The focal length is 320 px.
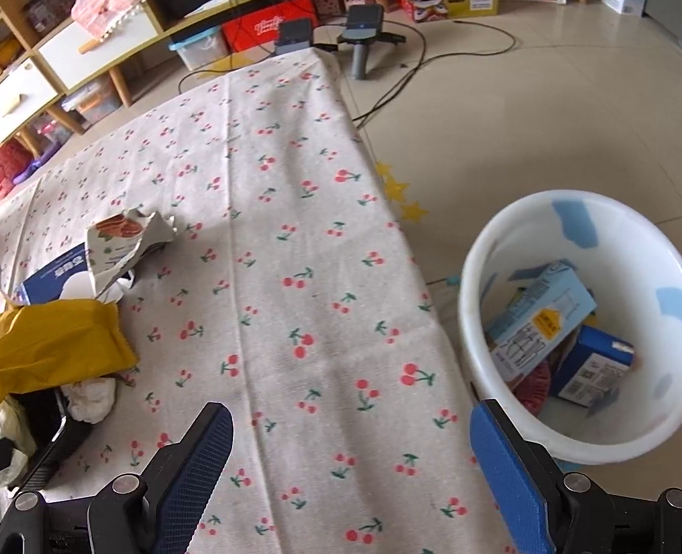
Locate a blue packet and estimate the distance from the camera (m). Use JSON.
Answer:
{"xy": [60, 274], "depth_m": 0.239}

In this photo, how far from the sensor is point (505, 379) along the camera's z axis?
288mm

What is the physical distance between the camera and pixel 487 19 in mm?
883

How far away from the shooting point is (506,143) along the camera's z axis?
65.4cm

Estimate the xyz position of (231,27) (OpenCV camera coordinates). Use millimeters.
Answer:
(-338, -769, 929)

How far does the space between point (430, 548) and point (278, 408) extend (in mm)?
111

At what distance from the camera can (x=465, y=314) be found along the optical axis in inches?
8.08

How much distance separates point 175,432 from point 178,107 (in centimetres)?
32.7

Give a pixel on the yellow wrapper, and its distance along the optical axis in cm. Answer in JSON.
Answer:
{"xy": [50, 345], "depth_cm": 19.2}

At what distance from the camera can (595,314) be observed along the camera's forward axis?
0.31 metres

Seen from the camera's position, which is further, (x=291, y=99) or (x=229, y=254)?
(x=291, y=99)

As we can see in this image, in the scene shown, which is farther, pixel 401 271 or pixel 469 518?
pixel 401 271

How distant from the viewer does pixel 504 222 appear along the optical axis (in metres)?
0.23

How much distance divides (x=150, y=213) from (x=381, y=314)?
0.707ft

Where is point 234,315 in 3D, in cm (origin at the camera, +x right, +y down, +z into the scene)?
(-6.7, 2.4, 22.7)

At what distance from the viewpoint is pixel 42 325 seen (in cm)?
19.4

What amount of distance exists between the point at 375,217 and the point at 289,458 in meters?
0.16

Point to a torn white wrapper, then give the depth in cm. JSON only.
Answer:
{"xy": [121, 243], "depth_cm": 26.4}

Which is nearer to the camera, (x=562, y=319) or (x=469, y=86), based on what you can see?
(x=562, y=319)

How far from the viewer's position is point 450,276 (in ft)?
1.83

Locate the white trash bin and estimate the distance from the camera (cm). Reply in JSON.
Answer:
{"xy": [670, 284], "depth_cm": 20.0}
